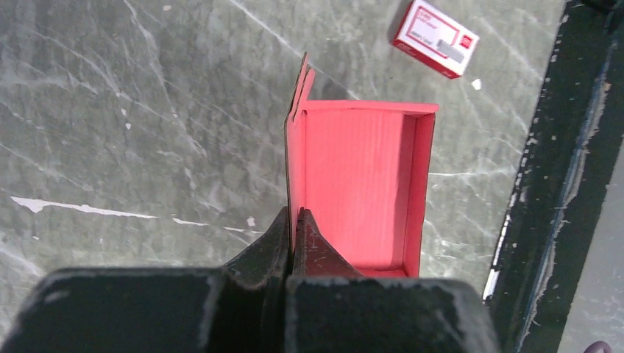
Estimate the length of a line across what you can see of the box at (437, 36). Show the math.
True size ≈ 4.1 cm
Endpoints: (423, 62), (448, 18)
Apparent size = sqrt((448 - 423)^2 + (62 - 18)^2) = 51 px
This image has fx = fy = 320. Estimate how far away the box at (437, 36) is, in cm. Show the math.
Depth = focal length * true size / apparent size = 320 * 4.1 / 51 = 25.7 cm
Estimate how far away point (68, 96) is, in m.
0.232
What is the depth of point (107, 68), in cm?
23.4
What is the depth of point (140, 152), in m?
0.248
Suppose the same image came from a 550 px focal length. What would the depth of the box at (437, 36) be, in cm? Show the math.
Depth = focal length * true size / apparent size = 550 * 4.1 / 51 = 44.2 cm
